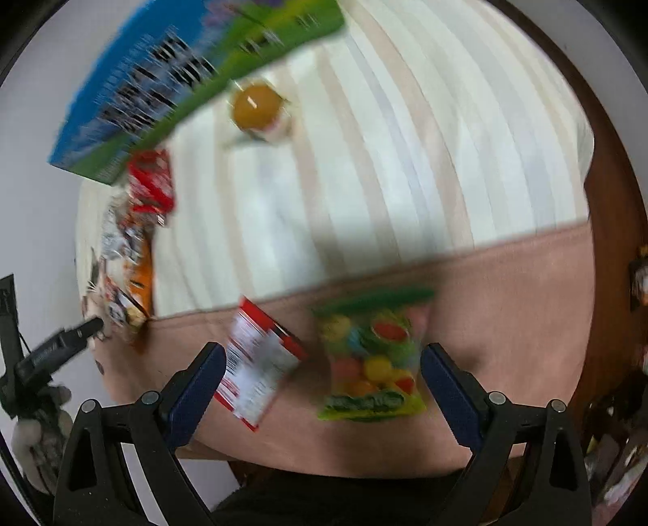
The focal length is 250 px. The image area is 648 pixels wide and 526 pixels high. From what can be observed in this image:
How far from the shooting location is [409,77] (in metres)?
0.125

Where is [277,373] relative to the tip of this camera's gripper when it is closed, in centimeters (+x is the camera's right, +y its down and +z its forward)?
(-3.6, 4.3, 6.1)

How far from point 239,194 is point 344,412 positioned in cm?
19.3

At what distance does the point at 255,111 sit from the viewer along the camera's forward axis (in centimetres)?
14.7

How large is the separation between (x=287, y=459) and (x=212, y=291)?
0.189 meters

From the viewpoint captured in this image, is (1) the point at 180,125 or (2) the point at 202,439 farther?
(2) the point at 202,439

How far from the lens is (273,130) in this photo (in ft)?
0.529

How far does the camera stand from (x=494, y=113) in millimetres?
106

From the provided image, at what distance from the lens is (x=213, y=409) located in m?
0.230

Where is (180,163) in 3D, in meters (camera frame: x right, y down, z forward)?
(-0.148, -0.119, 0.215)

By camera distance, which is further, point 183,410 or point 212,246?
point 212,246

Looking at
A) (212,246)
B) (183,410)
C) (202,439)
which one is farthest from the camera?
(202,439)

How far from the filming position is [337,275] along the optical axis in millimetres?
166

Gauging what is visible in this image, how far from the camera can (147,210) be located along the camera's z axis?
218 mm

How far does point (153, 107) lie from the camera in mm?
159

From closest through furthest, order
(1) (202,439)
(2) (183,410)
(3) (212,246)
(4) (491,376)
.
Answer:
1. (2) (183,410)
2. (4) (491,376)
3. (3) (212,246)
4. (1) (202,439)

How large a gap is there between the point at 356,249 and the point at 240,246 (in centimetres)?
9.2

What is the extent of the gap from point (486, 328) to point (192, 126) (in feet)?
1.062

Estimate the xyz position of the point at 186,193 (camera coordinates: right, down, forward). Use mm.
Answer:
(-131, -80, 210)

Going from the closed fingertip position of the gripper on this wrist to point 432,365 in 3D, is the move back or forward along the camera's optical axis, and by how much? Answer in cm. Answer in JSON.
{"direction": "back", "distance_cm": 3.7}

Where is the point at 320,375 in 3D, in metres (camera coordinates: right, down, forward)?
(0.000, 0.077, 0.180)

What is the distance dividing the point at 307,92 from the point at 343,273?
145mm

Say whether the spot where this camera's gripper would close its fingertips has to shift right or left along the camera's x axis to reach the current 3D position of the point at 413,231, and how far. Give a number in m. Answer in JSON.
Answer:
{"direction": "right", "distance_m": 0.056}

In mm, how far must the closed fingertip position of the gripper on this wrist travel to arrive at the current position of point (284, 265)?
70

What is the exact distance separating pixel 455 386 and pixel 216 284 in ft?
0.617

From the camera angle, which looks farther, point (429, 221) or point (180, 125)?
point (180, 125)

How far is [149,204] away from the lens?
8.47 inches
